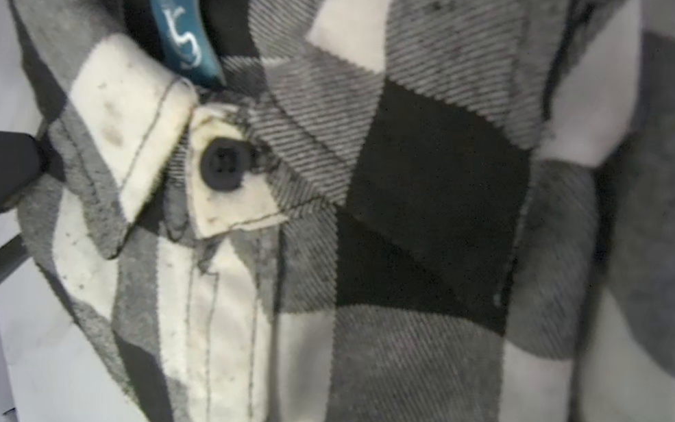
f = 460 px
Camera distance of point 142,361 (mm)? About 146 millimetres.
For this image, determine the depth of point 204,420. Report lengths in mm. Point 204,420 sits about 126 millimetres away.
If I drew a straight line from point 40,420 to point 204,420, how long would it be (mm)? Around 454 millimetres.
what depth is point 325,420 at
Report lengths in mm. Its depth is about 103 millimetres.
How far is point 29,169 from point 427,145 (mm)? Roughly 167 millimetres in a straight line.
